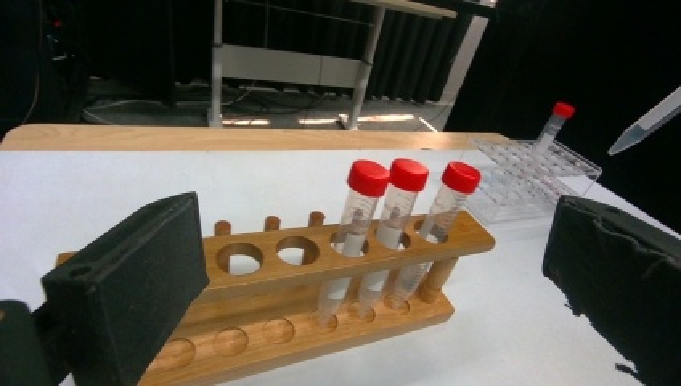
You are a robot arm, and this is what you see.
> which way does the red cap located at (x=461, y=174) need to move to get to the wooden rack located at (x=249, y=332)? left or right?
left
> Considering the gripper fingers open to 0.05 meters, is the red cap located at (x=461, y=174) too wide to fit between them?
no
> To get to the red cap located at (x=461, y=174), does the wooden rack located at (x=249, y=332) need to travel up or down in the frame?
up
